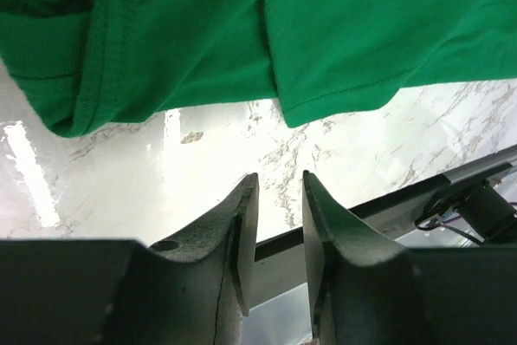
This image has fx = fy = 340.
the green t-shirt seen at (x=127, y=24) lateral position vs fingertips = Left 44mm
